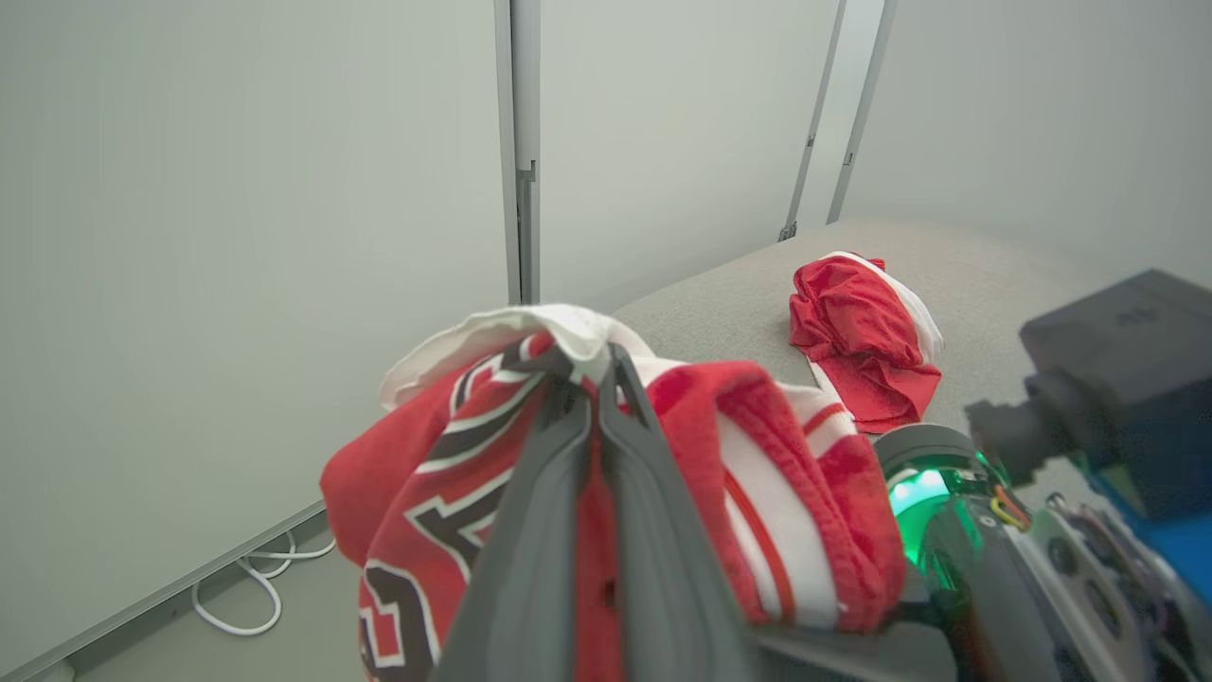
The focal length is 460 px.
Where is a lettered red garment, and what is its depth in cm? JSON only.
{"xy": [864, 332], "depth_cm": 42.9}
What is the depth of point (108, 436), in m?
0.44
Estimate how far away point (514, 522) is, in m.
0.06
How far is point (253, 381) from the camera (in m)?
0.53
